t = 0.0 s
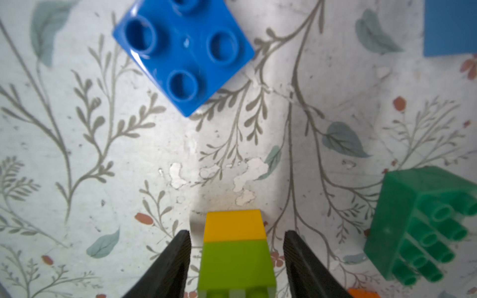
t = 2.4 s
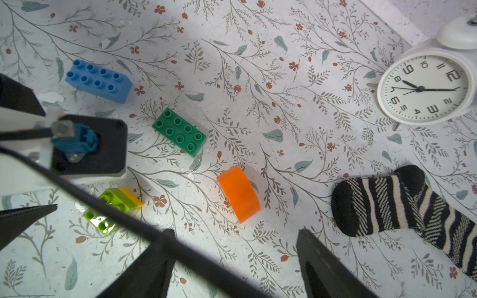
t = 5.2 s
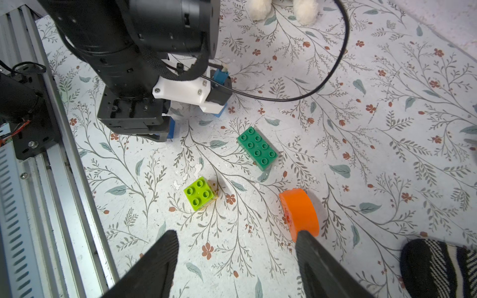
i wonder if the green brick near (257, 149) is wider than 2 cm Yes.
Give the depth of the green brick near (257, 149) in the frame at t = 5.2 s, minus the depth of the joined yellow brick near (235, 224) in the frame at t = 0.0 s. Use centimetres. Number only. 17.3
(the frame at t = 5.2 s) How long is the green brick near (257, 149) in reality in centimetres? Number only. 6.5
